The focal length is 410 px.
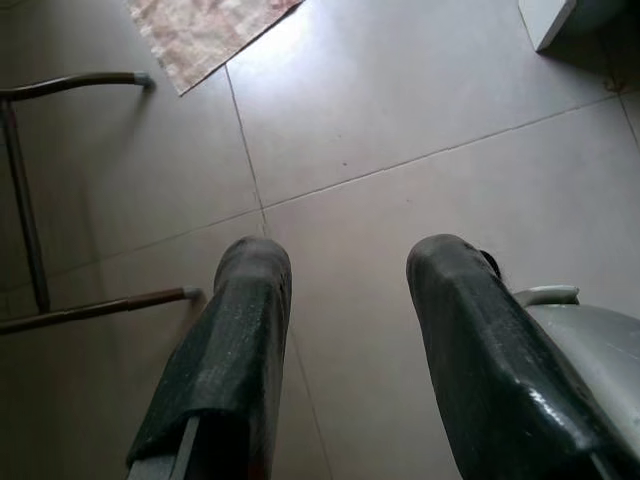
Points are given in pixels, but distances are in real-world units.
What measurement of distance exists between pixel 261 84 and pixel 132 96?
0.272 m

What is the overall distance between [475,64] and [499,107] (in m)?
0.079

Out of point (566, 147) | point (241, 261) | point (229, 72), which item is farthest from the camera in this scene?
point (229, 72)

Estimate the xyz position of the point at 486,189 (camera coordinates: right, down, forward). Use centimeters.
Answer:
(25.0, -7.8, 62.6)

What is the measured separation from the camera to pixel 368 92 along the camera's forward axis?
673mm

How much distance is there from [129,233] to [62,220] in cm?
17.7

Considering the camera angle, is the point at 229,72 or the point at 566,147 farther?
the point at 229,72

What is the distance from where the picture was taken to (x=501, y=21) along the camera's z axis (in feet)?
2.062

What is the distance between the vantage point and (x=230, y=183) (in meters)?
0.727

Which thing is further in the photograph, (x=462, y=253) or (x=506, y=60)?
(x=506, y=60)

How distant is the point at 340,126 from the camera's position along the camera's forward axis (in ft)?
2.238

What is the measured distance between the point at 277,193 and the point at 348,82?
8.77 inches

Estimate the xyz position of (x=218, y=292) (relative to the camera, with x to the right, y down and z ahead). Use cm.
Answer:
(-1.9, 0.9, 7.2)

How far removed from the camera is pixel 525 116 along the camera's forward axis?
2.027ft

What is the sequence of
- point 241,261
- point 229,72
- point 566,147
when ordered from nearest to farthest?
point 241,261, point 566,147, point 229,72

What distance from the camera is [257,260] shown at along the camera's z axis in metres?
0.084

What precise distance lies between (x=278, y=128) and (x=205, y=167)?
15.5 centimetres

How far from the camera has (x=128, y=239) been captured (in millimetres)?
803

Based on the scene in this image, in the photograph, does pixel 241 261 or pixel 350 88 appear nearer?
pixel 241 261

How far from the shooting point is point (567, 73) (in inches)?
23.89

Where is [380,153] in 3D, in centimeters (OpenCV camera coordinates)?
(9.1, -14.2, 66.6)

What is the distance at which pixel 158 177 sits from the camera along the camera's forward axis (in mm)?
773

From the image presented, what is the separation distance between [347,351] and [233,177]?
36.3 cm
